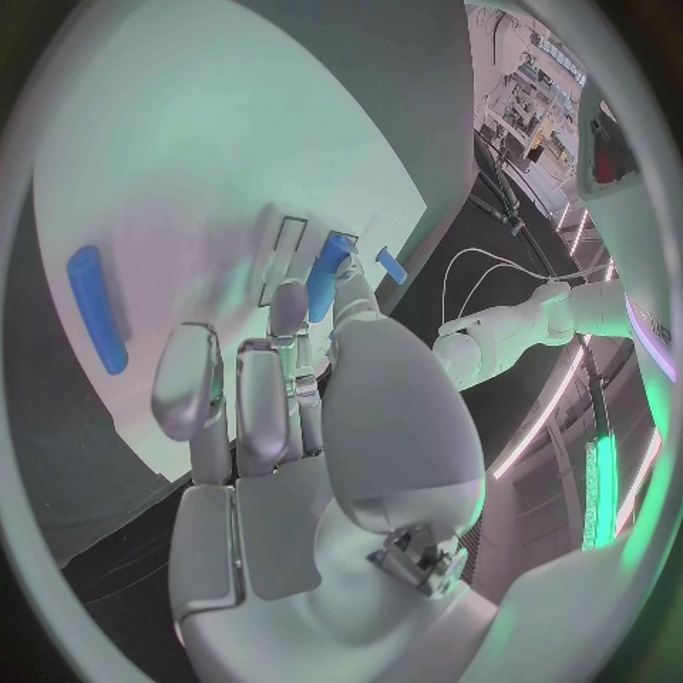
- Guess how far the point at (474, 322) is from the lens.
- I'd estimate 32.0 cm.
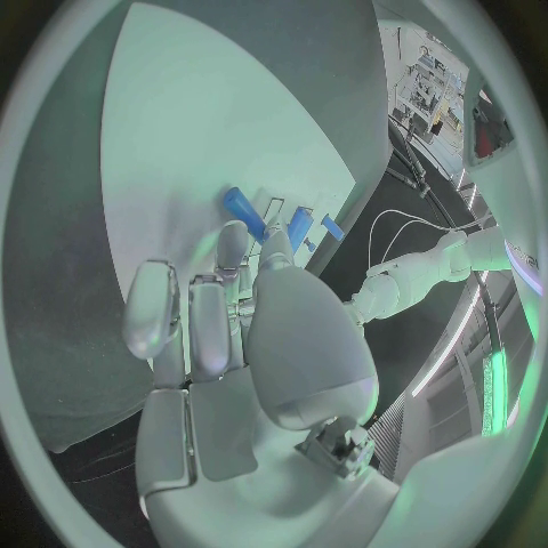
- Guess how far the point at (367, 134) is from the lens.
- I'd estimate 19.9 cm.
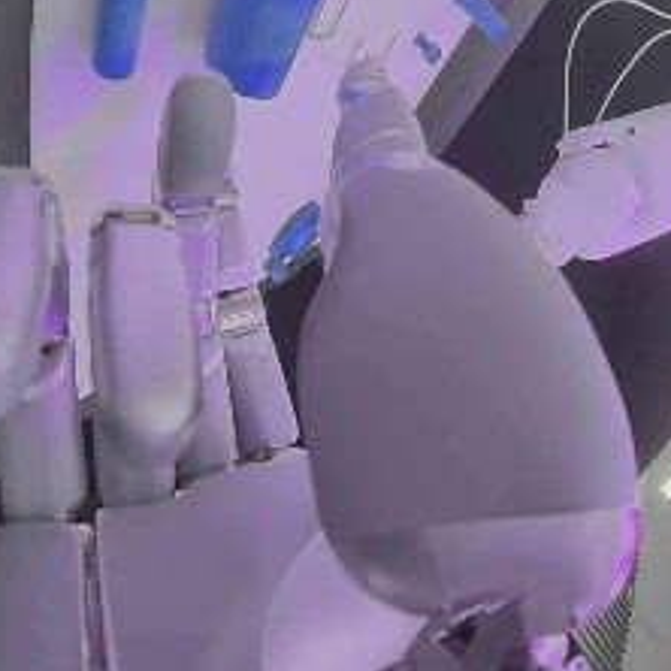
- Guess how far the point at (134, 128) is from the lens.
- I'd estimate 13.6 cm.
